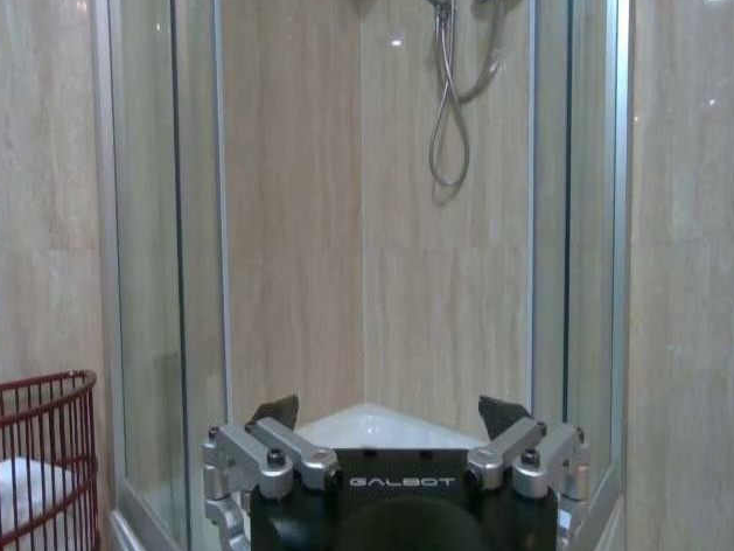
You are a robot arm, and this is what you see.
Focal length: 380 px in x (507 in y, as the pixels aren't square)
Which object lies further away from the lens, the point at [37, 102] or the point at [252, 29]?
point at [252, 29]
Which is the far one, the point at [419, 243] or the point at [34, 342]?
point at [419, 243]
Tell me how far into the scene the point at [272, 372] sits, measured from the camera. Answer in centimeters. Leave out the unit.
115.5
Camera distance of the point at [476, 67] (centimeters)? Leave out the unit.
114.8
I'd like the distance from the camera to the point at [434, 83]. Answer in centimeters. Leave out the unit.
123.9
